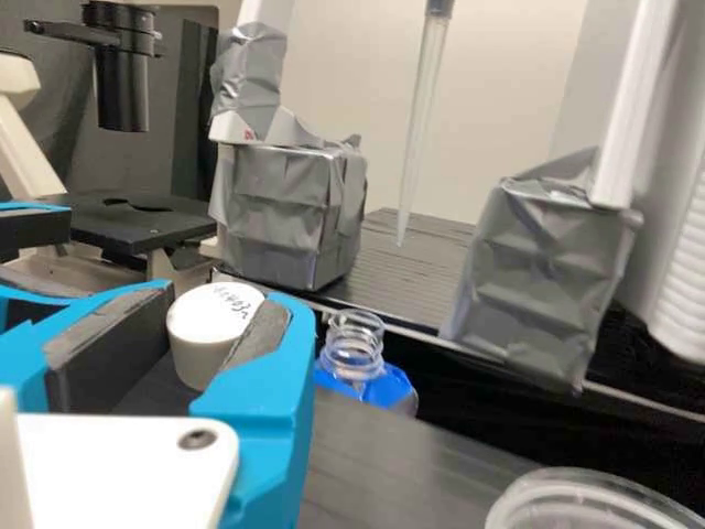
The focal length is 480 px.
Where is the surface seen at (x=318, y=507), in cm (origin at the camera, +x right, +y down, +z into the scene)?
(-1.3, 9.5, 18.9)

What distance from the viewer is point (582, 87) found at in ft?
1.58

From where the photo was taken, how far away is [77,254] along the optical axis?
52.0 cm

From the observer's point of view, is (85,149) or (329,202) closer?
(329,202)

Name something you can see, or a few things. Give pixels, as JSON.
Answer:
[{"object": "white cap", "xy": [215, 315]}]

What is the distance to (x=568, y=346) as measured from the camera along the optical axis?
12.02 inches

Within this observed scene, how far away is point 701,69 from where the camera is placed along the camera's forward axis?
0.28 meters

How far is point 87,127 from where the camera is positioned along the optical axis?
127.2 centimetres

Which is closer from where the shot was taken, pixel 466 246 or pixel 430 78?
pixel 430 78

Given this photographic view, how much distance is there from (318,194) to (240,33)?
0.14 meters

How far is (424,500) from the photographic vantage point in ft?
0.66

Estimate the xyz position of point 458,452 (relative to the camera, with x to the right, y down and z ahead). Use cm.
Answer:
(5.1, 9.0, 23.3)

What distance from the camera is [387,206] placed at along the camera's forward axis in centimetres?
92.9

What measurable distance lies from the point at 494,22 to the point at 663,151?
585 millimetres

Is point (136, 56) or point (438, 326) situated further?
point (136, 56)

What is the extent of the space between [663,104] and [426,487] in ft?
0.97

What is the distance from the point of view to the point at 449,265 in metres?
0.56

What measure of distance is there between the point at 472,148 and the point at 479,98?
0.08 m
